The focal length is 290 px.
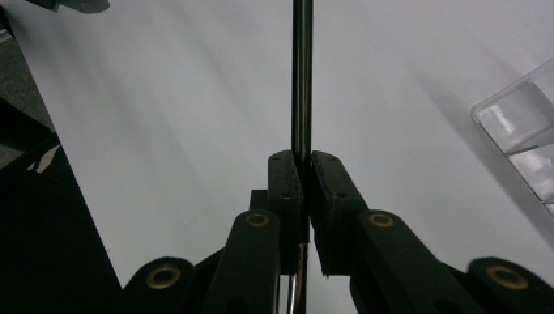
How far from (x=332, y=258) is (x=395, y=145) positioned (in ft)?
0.564

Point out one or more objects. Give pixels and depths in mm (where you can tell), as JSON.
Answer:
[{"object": "thin black pen", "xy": [301, 79], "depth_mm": 84}, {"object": "clear plastic holder", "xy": [521, 131]}]

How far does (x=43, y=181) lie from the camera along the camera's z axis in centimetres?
33.1

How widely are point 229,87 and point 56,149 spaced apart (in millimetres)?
252

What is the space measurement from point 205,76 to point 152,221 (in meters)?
0.129

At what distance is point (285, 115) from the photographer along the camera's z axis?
23.6 centimetres

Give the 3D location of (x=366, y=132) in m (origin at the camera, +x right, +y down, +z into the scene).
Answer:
(0.072, -0.019, 0.228)

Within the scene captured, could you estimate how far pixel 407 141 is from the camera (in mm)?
224

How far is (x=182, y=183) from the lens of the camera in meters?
0.230

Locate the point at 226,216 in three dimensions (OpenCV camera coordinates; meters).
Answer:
(-0.039, 0.047, 0.222)

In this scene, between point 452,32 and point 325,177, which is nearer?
point 325,177

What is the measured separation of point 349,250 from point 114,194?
21.9 cm

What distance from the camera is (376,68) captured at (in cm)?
23.8

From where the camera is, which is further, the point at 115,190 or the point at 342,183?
the point at 115,190

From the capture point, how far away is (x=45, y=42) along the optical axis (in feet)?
0.876

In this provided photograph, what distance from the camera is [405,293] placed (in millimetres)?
47

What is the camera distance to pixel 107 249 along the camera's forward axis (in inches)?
8.76

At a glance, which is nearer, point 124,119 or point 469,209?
point 469,209
